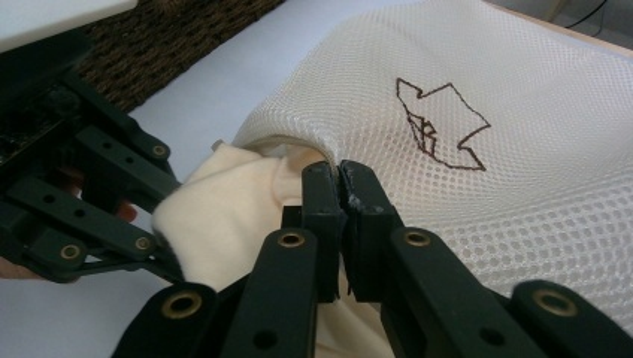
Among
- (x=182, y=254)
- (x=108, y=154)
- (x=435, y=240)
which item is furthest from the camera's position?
(x=108, y=154)

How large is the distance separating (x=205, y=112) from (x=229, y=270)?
0.713 feet

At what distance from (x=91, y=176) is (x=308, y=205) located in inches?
4.38

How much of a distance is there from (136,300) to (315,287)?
200 mm

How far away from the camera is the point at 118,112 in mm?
143

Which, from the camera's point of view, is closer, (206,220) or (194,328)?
(194,328)

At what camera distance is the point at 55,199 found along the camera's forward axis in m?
0.115

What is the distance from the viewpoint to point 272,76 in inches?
12.10

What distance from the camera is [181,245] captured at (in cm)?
10.8

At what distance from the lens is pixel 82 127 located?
5.35 inches

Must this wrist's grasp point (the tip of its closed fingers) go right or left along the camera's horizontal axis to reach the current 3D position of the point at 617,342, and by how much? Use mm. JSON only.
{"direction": "right", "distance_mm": 36}

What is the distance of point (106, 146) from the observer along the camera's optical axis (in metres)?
0.136

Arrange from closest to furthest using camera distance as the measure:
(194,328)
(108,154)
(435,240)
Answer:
(194,328) < (435,240) < (108,154)

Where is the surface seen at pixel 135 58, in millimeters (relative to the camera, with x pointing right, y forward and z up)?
(-155, 276, 103)

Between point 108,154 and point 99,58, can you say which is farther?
point 99,58

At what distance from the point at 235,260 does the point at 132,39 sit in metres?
0.244

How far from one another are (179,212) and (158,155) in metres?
0.045

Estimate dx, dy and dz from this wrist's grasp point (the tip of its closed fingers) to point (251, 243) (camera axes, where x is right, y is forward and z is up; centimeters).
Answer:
(-3.2, 0.5, -1.7)

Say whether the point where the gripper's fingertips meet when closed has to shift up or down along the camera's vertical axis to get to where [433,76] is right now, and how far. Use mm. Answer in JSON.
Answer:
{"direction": "up", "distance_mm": 82}

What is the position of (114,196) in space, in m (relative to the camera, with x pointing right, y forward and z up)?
(-0.092, 0.146, -0.008)

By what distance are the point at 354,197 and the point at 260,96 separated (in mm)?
232

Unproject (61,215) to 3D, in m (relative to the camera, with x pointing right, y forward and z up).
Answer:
(-0.089, 0.113, -0.013)

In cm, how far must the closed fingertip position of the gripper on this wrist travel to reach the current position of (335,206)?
3.0

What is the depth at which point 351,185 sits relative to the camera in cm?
9.3

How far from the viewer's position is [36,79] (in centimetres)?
11.0

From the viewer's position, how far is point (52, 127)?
0.121 m
